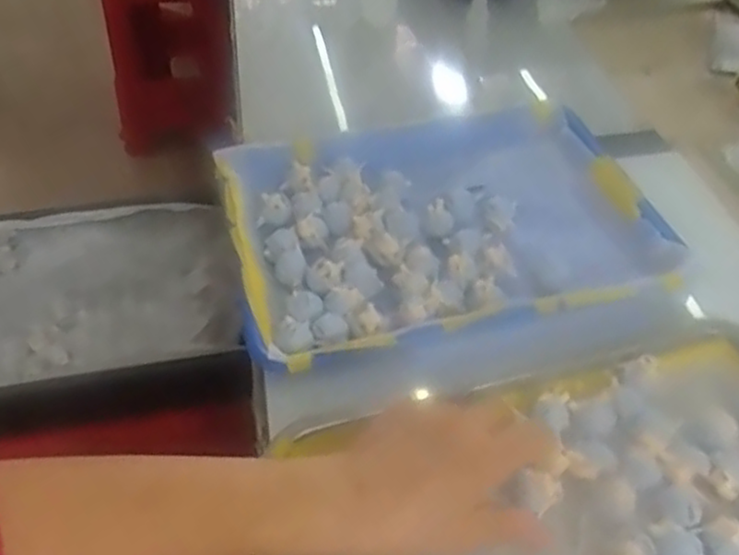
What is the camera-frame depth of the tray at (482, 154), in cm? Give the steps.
Edge pixels: (243, 323), (685, 250)
True span parallel to the image plane ≈ 36.0 cm
Span in the image = sqrt((685 - 243)^2 + (323 - 250)^2) = 448 px
Focal length ≈ 730 px
Depth = focal length * true span / span in the image = 730 * 36.0 / 448 = 58.7 cm
